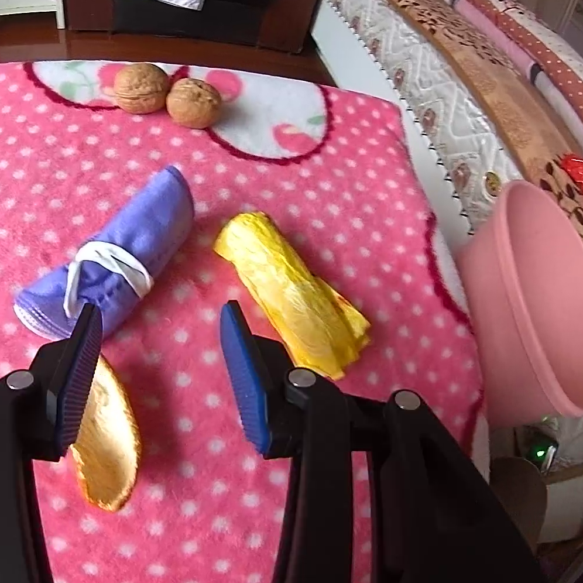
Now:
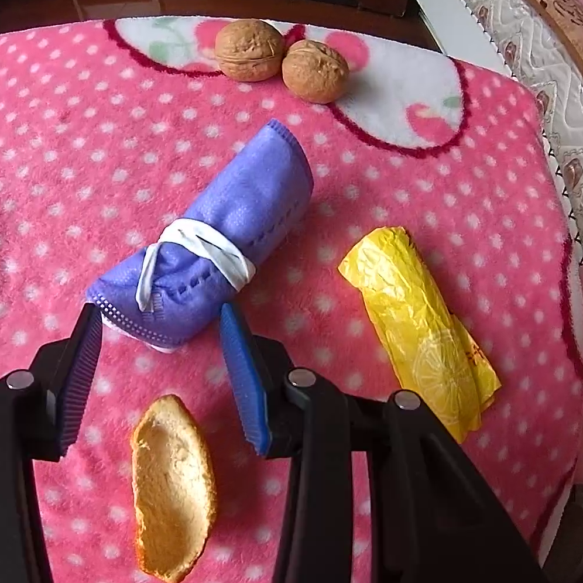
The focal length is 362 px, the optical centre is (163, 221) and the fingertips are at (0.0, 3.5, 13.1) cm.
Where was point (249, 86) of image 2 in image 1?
[140, 117]
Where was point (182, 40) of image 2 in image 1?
[87, 80]
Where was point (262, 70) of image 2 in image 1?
[151, 104]
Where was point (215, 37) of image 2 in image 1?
[114, 77]
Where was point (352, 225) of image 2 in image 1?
[224, 217]
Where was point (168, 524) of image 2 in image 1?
[102, 464]
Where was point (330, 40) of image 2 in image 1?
[209, 77]
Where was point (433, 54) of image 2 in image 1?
[301, 83]
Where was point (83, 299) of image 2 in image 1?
[12, 287]
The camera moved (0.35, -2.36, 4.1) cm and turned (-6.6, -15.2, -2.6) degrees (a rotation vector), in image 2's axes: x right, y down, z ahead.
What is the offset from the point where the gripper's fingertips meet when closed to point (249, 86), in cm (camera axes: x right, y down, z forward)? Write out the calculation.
Same point in image 1: (140, 117)
Lens distortion: too large to triangulate
Depth by eye ≈ 18.7 cm
Right of the camera ≈ 4.8 cm
Down from the camera ≈ -7.5 cm
Offset = (right, down, depth) - fingertips = (4.8, -7.5, 18.7) - (0.0, 3.5, 13.1) = (4.8, -11.0, 5.6) cm
Would closing now pinch that exact spot? no
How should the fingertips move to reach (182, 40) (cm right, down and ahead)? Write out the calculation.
Same point in image 1: (87, 80)
Lens distortion: too large to triangulate
Depth by eye ≈ 20.2 cm
Right of the camera ≈ 1.2 cm
Down from the camera ≈ -11.2 cm
Offset = (right, down, depth) - fingertips = (1.2, -11.2, 20.2) - (0.0, 3.5, 13.1) = (1.2, -14.7, 7.1) cm
Would closing now pinch that exact spot? no
